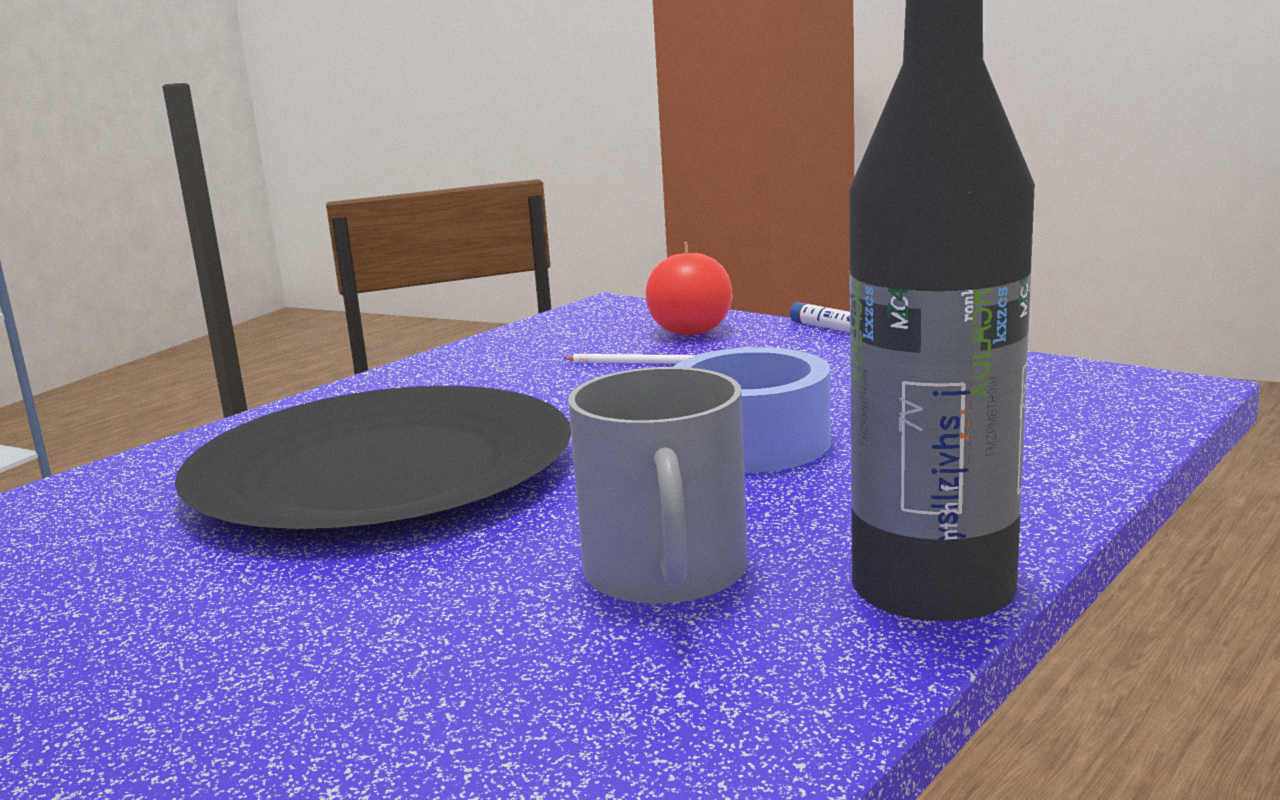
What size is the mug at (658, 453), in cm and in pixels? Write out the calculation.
Physical size ≈ 12.2 cm
Edge pixels: (652, 368), (671, 602)
Apparent size = √((671 - 652)² + (602 - 368)²) = 235 px
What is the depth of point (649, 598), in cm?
55.8
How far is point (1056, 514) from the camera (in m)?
0.622
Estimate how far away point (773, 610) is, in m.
0.545
